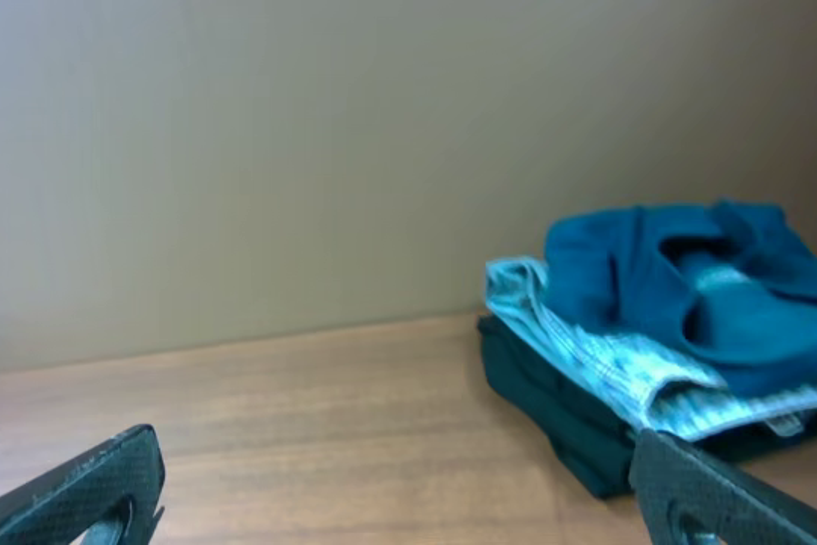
What about the dark cloth @ <622, 286>, within 0.7m of the jaw tips? Return a boolean. true
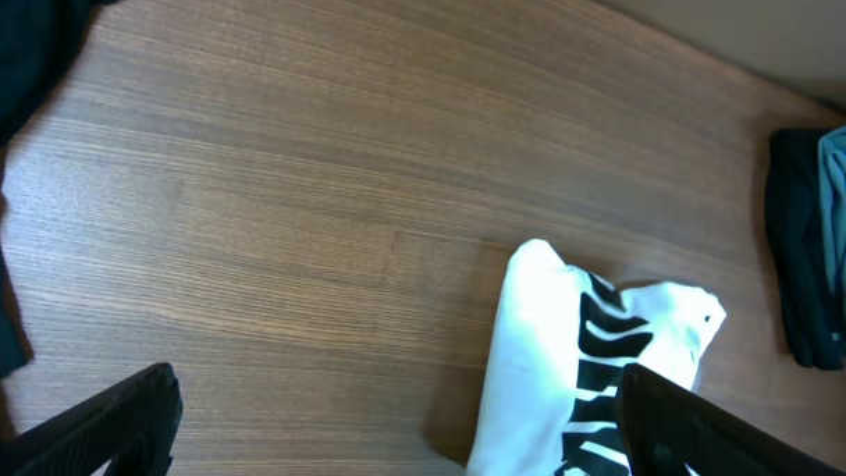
What about the white T-shirt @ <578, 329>, within 0.2m of the jaw tips? Return a boolean. false
